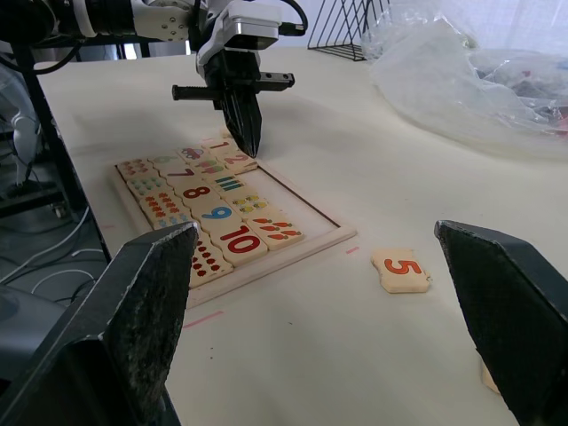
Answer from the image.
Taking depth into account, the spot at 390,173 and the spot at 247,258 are 17.9 cm apart.
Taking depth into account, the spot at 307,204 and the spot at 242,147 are 10.6 cm apart.
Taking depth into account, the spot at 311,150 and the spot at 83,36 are 26.7 cm apart.
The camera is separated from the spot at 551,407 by 6.2 cm.
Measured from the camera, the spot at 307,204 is 28.2 cm away.
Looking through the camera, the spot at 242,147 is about 34.8 cm away.
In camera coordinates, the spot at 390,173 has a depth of 33.1 cm.
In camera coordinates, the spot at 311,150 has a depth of 36.9 cm.
